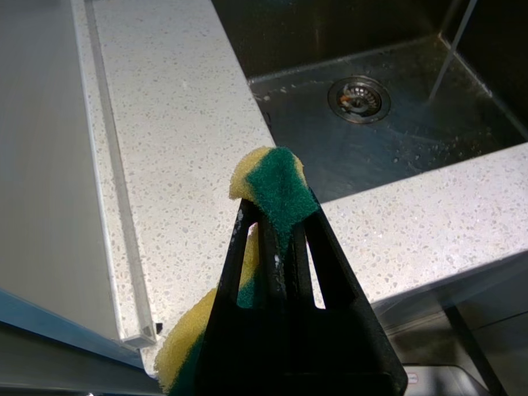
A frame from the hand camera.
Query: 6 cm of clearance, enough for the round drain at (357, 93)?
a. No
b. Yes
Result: a
